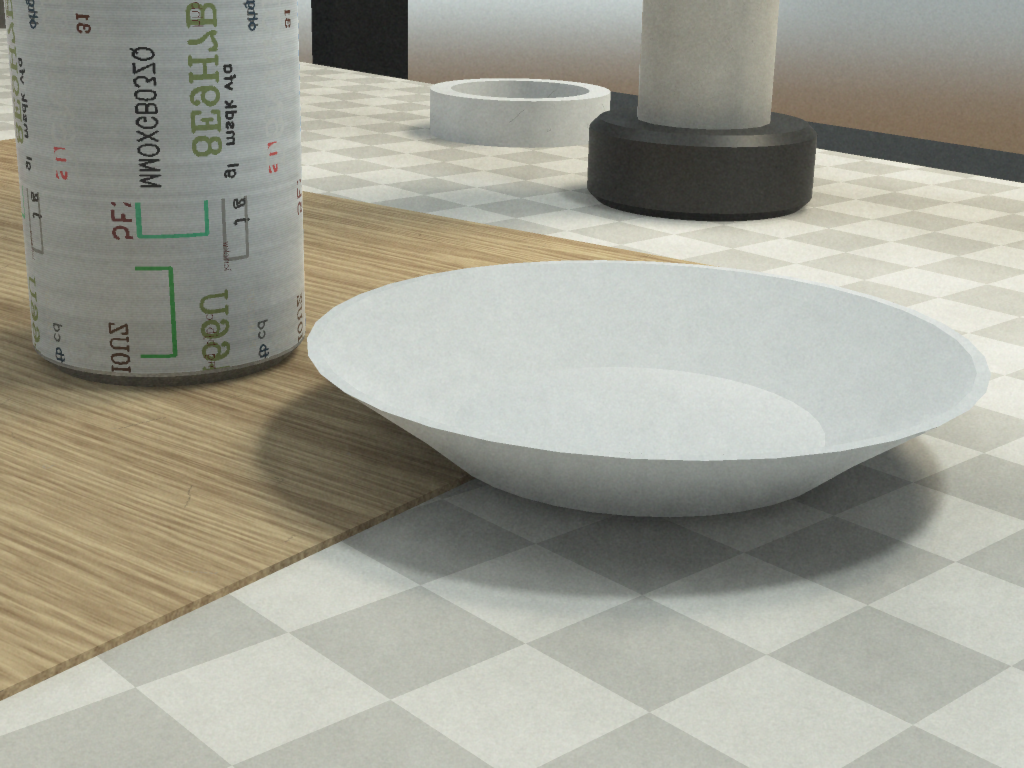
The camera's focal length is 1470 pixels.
(1) How far do you reckon point <621, 352> is from the plate @ <647, 379>, in mm? A rough figure will do.
Solution: 16 millimeters
(2) Let me know the depth of the plate @ <647, 379>. Give it in mm. A rough figure will do.
Solution: 383 millimeters
(3) What distance is point <46, 186> from the camera at, in mm? A rough figure will do.
Solution: 369 millimeters
(4) Let me know the depth of point <773, 116>. Give it in mm. A rough figure will do.
Solution: 646 millimeters
(5) Tell me the distance between the camera and point <662, 153>. Give it in mm. A rough figure will do.
Solution: 594 millimeters
(6) Point <295, 72> is it farther from camera than point <459, 154>? (Y/N)
Solution: N
(7) point <621, 352> further than 900 millimeters from cam
(Y/N)
Solution: N
(8) Please estimate how far point <773, 116> lies from point <46, 186>. Give it in mm. A rough figure will do.
Solution: 367 millimeters
